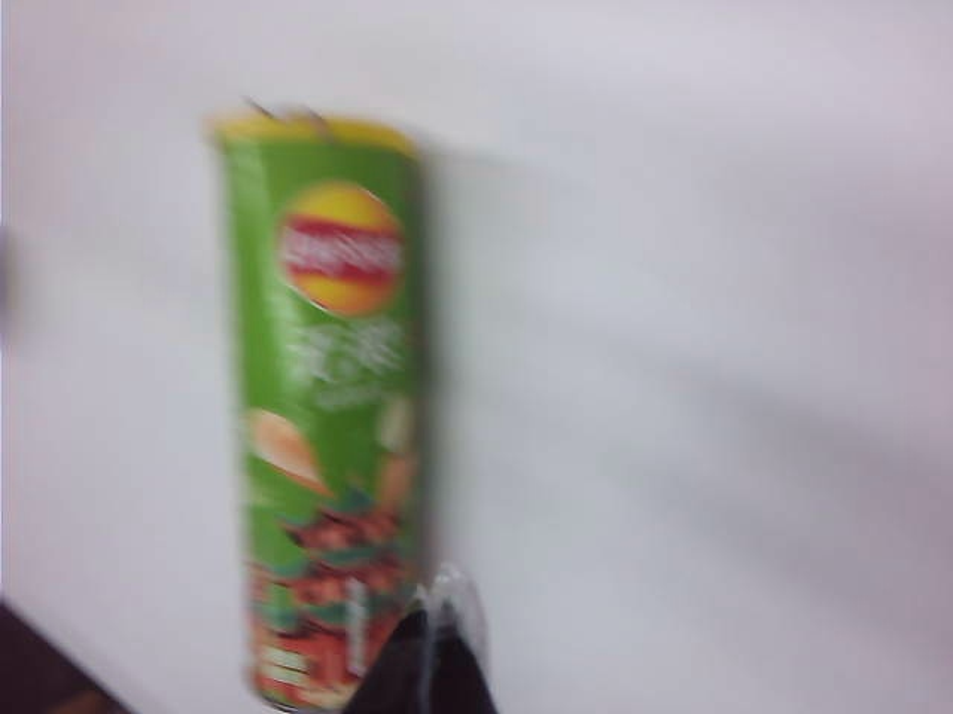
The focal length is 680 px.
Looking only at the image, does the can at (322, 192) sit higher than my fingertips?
Yes.

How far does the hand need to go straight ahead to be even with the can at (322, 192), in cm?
The approach depth from the fingertips to the can at (322, 192) is about 15.3cm.

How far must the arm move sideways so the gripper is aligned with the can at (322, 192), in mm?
The arm's lateral step to align the jaws with the can at (322, 192) is 47mm to the left.

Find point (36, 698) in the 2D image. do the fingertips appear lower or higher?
In the 2D image, the fingertips appear higher than point (36, 698).

